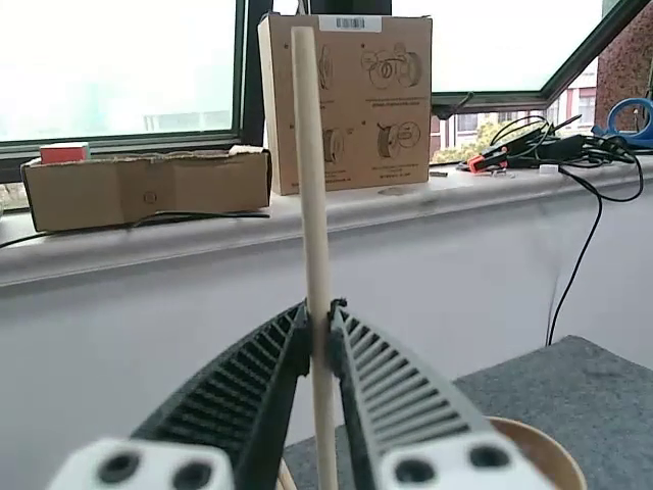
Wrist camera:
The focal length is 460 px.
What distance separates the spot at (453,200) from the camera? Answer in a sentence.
Seen from the camera, the spot at (453,200) lies at a depth of 507 mm.
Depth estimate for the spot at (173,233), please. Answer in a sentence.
Seen from the camera, the spot at (173,233) lies at a depth of 368 mm.
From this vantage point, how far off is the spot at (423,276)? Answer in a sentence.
From the viewpoint of this photo, the spot at (423,276) is 543 mm away.
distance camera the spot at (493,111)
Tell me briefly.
The spot at (493,111) sits 1139 mm from the camera.
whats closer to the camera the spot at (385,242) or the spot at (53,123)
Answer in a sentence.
Of the spot at (385,242) and the spot at (53,123), the one in front from the camera's view is the spot at (385,242).
